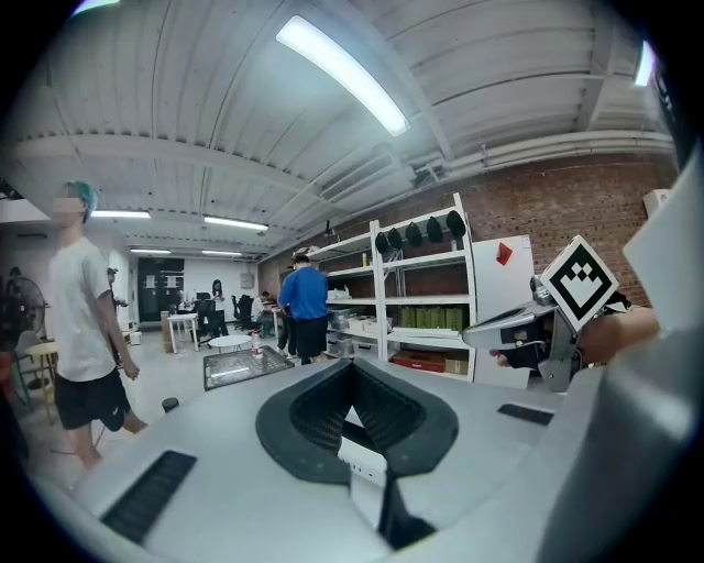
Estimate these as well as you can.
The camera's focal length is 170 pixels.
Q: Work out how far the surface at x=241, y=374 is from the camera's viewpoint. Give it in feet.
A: About 2.9 ft from the camera.
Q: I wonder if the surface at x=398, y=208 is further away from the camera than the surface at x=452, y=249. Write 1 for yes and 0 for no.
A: 1
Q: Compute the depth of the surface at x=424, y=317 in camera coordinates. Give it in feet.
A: I'd say 5.8 ft.
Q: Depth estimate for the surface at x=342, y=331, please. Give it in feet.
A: Roughly 7.4 ft.
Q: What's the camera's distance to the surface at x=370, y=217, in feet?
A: The depth is 9.0 ft.
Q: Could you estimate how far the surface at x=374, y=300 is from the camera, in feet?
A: Roughly 6.3 ft.
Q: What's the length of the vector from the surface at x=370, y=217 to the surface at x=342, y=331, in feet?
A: Best guess: 6.3 ft.
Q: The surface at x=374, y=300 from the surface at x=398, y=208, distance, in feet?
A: About 4.9 ft.
